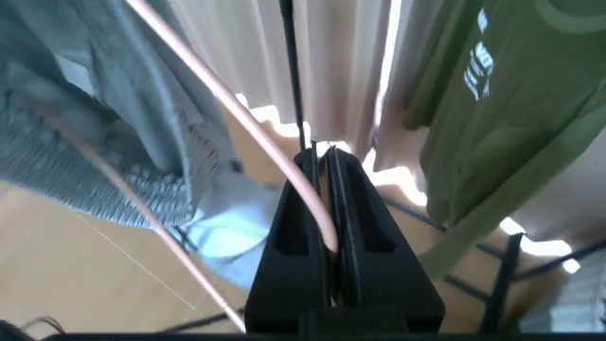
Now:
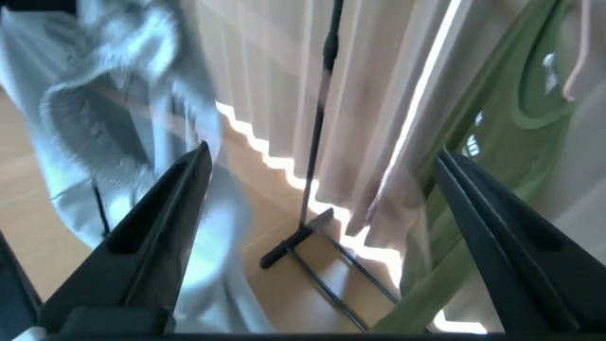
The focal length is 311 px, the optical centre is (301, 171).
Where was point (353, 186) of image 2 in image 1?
[347, 118]
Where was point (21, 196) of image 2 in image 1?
[19, 238]
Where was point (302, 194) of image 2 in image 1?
[296, 140]
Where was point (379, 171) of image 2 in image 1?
[370, 97]
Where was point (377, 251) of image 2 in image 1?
[386, 173]
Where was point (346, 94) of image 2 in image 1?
[312, 24]
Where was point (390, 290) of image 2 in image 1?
[410, 206]
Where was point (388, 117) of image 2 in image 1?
[367, 38]
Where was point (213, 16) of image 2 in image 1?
out of view
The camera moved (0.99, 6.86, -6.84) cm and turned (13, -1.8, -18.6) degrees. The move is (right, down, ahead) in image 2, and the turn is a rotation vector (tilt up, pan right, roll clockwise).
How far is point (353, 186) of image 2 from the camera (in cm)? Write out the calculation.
Match in image 1: (347, 118)
Lens distortion: small
Corrected for the turn = (347, 118) rotated by (-13, 1.8, 18.6) degrees = (360, 207)
Parallax in y = 207 − 186 = 21 px
Pixels from centre = 207 − 171 = 36 px
Depth = (focal length × move down − pixels from centre × move ahead) / parallax = (311 × 6.86 − 36 × (-6.84)) / 21 = (2133.46 − (-246.24)) / 21 = 2379.7 / 21 = 113.3 cm
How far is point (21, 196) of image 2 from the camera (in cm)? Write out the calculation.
Match in image 1: (19, 238)
Lens distortion: small
Corrected for the turn = (19, 238) rotated by (-13, 1.8, 18.6) degrees = (7, 215)
Parallax in y = 215 − 196 = 19 px
Pixels from centre = 215 − 171 = 44 px
Depth = (focal length × move down − pixels from centre × move ahead) / parallax = (311 × 6.86 − 44 × (-6.84)) / 19 = (2133.46 − (-300.96)) / 19 = 2434.42 / 19 = 128.1 cm
